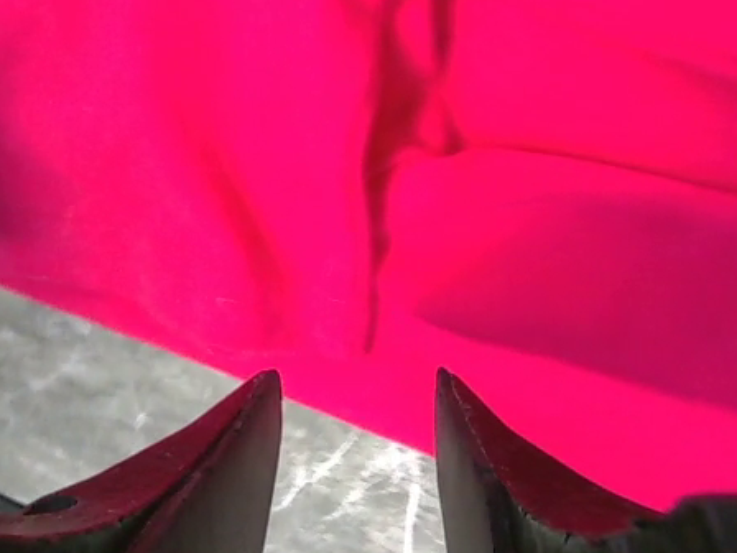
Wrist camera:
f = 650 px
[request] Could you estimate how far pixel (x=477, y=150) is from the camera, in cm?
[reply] 14.6 cm
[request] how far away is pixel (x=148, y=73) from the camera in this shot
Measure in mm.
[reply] 163 mm
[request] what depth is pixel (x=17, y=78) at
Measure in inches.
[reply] 7.2 in
